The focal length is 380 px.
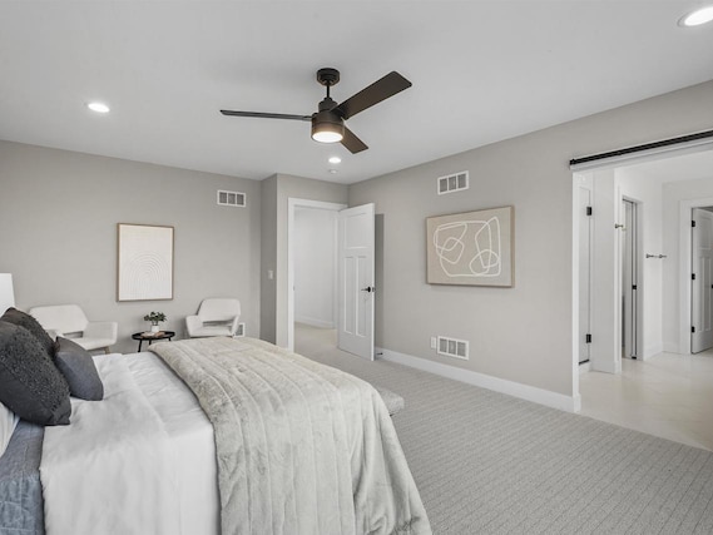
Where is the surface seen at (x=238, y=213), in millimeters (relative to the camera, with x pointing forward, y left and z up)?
(5355, 1683, 767)

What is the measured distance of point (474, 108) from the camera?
317 cm

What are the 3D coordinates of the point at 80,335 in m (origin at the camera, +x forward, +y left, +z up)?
(4.07, 3.04, -0.74)

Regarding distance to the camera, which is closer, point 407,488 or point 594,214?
point 407,488

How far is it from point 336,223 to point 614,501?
6.44 m

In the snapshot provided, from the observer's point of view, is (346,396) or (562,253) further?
(562,253)

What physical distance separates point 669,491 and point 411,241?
3.34 m

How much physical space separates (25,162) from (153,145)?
1341 mm

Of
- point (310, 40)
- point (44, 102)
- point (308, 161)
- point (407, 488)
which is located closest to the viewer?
point (407, 488)

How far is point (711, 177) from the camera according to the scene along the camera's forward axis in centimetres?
532

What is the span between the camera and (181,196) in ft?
16.0

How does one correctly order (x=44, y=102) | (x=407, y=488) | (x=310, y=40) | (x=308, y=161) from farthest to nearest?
(x=308, y=161)
(x=44, y=102)
(x=310, y=40)
(x=407, y=488)

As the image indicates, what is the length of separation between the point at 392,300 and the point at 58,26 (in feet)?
13.9

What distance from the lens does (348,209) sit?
18.3 ft

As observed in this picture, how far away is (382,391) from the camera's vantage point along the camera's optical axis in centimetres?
214

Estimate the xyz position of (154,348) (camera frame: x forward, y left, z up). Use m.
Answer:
(2.67, 1.45, -0.58)

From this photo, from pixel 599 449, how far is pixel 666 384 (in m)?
2.17

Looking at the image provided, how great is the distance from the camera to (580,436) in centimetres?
294

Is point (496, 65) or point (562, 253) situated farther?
point (562, 253)

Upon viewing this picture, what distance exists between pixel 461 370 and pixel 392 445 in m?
2.70

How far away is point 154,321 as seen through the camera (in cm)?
438

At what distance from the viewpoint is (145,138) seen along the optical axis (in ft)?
12.3

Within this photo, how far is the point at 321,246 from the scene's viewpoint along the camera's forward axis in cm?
837
